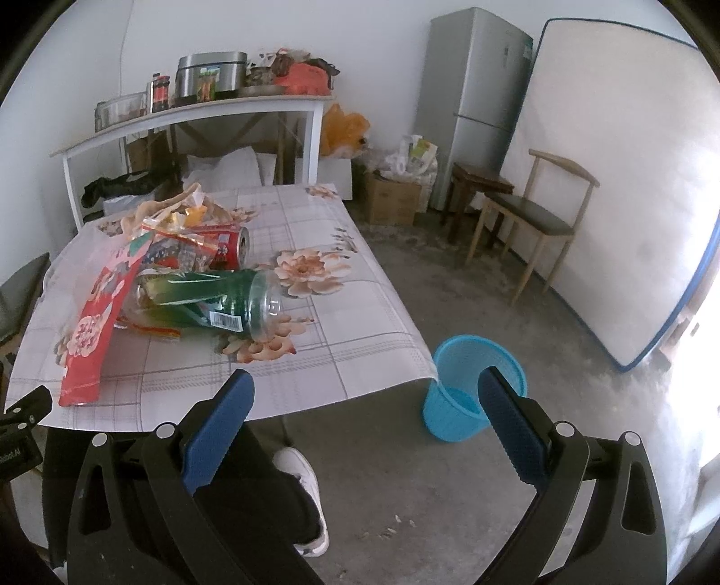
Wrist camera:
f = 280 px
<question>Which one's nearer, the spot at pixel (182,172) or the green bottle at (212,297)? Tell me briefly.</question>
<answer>The closer one is the green bottle at (212,297).</answer>
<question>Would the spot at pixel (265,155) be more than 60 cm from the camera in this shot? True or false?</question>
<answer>true</answer>
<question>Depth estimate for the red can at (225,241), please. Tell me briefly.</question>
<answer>Approximately 30.9 cm.</answer>
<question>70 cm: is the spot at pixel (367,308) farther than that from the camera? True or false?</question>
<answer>false</answer>
